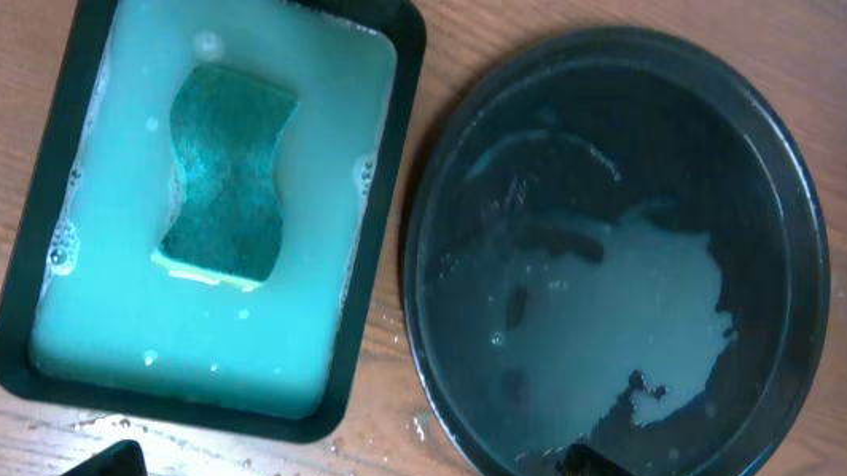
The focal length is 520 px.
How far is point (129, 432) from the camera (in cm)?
30.4
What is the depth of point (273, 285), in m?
0.32
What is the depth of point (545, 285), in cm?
36.7
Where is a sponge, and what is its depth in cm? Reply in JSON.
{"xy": [222, 177], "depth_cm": 28.8}
